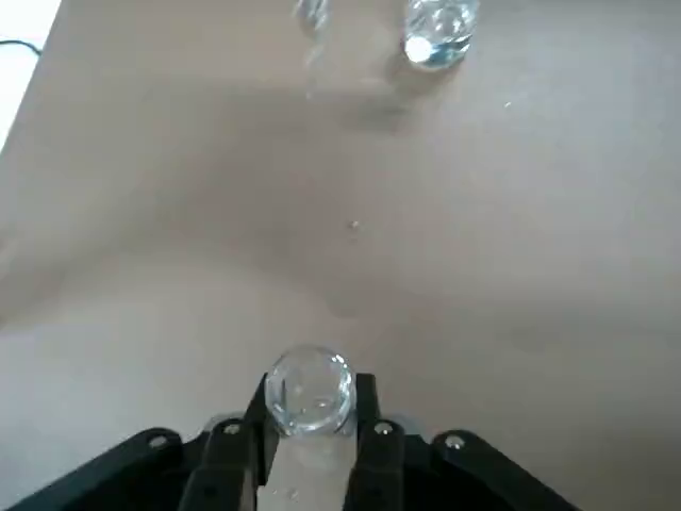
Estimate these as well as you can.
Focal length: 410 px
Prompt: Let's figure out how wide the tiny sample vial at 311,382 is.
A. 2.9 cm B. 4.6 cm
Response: A

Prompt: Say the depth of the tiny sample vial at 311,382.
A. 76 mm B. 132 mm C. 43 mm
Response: B

